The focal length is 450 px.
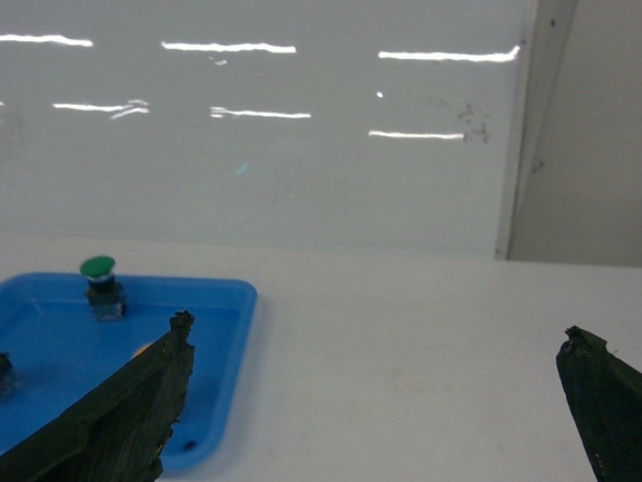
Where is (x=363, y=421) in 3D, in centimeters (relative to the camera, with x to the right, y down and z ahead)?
(4.2, 17.9, 43.7)

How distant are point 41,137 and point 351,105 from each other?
489 millimetres

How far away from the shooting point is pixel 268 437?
0.42m

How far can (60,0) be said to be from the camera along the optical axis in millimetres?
655

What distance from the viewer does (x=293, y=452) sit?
405 mm

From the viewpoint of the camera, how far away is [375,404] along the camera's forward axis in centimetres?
45.5

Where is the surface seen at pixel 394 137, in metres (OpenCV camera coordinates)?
(0.112, -0.157, 0.675)

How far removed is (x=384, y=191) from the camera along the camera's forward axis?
0.70 meters

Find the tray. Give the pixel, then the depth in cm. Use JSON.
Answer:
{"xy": [212, 300], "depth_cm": 56.6}

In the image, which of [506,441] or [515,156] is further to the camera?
[515,156]

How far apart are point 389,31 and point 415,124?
0.449 ft

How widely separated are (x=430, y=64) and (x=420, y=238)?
26.3 centimetres

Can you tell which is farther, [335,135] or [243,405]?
[335,135]

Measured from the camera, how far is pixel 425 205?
0.70 metres

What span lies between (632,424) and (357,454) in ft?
1.21

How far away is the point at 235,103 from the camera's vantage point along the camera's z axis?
26.64 inches

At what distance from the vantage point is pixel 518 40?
631mm

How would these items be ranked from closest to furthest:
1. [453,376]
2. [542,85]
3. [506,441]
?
[506,441]
[453,376]
[542,85]
